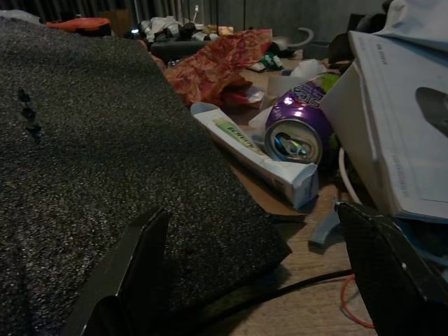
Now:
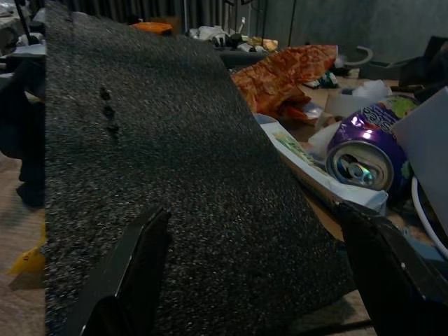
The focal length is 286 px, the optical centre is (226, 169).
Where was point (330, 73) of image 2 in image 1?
[274, 56]
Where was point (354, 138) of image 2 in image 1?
[286, 117]
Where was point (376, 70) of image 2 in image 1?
[318, 49]
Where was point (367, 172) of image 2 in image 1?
[300, 147]
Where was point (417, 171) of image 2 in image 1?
[343, 142]
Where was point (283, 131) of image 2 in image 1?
[224, 116]
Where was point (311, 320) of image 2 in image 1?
[250, 289]
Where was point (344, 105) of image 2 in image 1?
[282, 86]
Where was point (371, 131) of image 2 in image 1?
[301, 109]
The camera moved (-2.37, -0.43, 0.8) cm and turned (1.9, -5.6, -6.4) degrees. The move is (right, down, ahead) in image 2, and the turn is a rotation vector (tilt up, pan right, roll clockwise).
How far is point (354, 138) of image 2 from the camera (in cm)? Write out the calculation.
Match in image 1: (286, 117)
Lens distortion: small
With the camera's turn undone = (286, 117) rotated by (-1.9, 5.6, 6.4) degrees = (321, 134)
Shift in x = 321 - 354 = -33 px
Pixels from centre = 321 - 226 = 95 px
Depth = (focal length · move right - pixels from centre · move ahead) / shift = (286 · (-2.37) - 95 · 0.8) / (-33) = (-677.82 - 76) / (-33) = -753.82 / (-33) = 22.8 cm
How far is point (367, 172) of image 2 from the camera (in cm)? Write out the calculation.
Match in image 1: (300, 147)
Lens distortion: small
With the camera's turn undone = (300, 147) rotated by (-1.9, 5.6, 6.4) degrees = (332, 166)
Shift in x = 332 - 367 = -35 px
Pixels from centre = 332 - 226 = 106 px
Depth = (focal length · move right - pixels from centre · move ahead) / shift = (286 · (-2.37) - 106 · 0.8) / (-35) = (-677.82 - 84.8) / (-35) = -762.62 / (-35) = 21.8 cm
